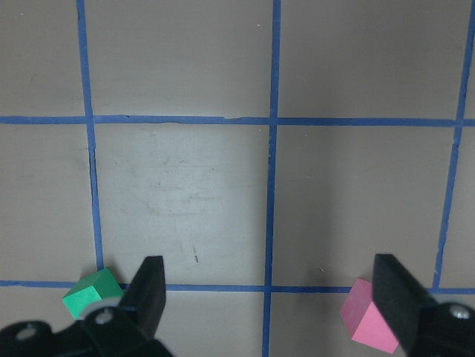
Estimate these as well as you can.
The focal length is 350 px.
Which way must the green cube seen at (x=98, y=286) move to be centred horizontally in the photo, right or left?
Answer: right
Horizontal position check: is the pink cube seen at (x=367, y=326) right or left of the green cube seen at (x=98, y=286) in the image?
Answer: right
